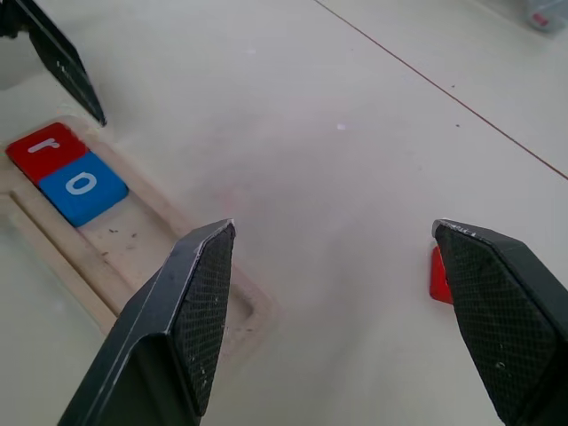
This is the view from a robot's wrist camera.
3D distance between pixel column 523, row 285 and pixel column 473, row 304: 1.7cm
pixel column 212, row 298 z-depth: 7.8cm
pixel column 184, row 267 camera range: 7.0cm
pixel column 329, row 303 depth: 15.9cm
